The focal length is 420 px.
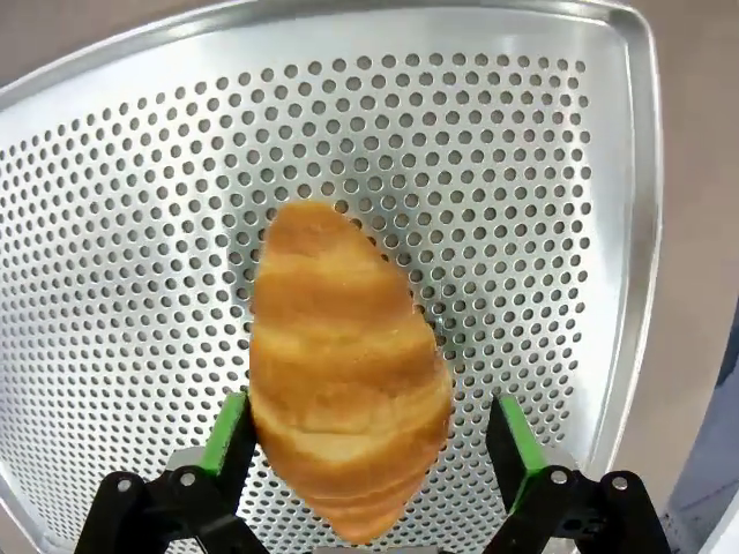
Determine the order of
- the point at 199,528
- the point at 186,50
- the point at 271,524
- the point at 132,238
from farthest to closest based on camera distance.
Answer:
the point at 271,524 > the point at 132,238 > the point at 186,50 > the point at 199,528

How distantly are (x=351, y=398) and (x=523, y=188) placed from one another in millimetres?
97

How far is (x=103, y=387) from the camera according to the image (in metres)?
0.165

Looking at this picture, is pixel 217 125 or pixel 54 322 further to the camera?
pixel 54 322

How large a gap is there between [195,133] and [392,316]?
9.3 cm

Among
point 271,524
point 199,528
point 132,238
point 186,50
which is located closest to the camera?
point 199,528

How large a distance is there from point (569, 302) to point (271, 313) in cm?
11.8

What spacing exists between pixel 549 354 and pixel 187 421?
16.5 cm

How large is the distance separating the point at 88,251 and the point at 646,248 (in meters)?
0.229

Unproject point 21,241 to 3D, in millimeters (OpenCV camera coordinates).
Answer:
(-157, -19, 141)

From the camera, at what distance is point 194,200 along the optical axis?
0.142m

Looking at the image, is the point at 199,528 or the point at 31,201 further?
the point at 31,201

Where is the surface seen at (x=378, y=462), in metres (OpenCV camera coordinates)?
(0.002, 0.054, 0.121)

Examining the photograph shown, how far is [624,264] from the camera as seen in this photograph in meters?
0.155

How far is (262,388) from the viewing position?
0.405ft

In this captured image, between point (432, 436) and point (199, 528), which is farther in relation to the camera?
point (432, 436)

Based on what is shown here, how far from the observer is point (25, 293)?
0.489 feet

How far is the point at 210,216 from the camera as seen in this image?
14.4cm

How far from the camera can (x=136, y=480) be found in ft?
0.273

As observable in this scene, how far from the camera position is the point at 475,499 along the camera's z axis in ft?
0.643

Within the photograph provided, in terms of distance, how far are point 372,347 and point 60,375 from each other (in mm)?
161

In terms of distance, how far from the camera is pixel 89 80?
12.2cm

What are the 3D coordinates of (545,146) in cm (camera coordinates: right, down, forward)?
(6.4, -5.1, 14.0)
